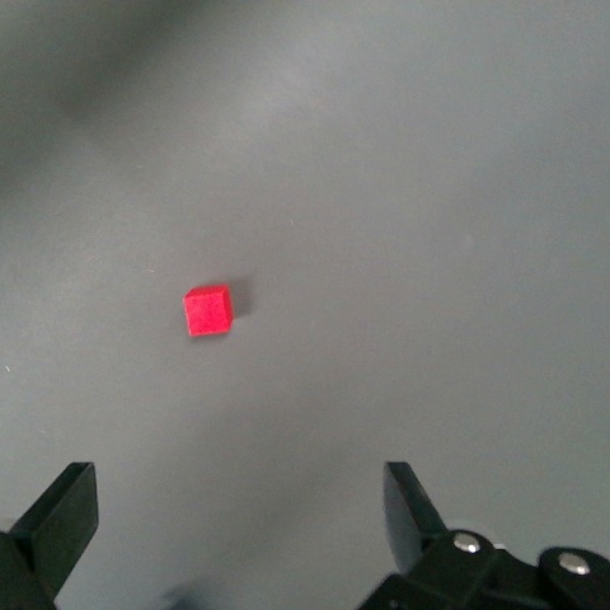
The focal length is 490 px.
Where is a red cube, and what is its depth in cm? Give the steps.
Position in the image: (210, 314)
Opposite edges: (205, 286), (212, 334)
Size in pixels = √((212 - 205)² + (334 - 286)²) = 49 px
Real size ≈ 4.4 cm
Distance from the camera = focal length × real size / size in pixels = 490 × 4.4 / 49 = 44.0 cm
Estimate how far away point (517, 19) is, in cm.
42.5
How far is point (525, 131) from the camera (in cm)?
44.1
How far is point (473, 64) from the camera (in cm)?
43.1
